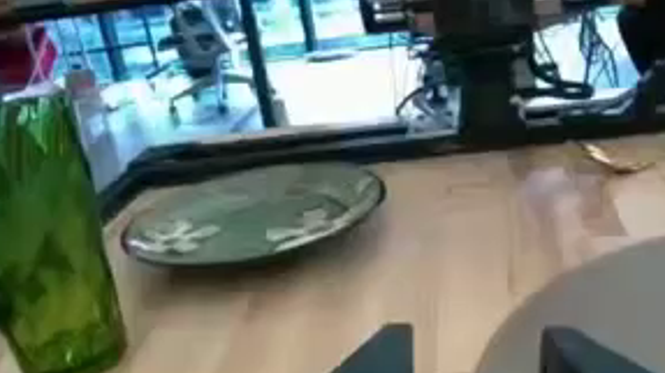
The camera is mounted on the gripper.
**Question:** Find the depth of point (x=286, y=267). In inches, please. Reply in plain English.
**Answer:** Close to 22.2 inches.

**Question:** Tell me which of point (x=232, y=77) and point (x=452, y=170) sits nearer to the lens. Reply in plain English.
**Answer:** Point (x=452, y=170) is nearer the lens.

**Question:** distance from camera to point (x=15, y=45) (inches)? Reply in plain English.
**Answer:** Maybe 166.1 inches.

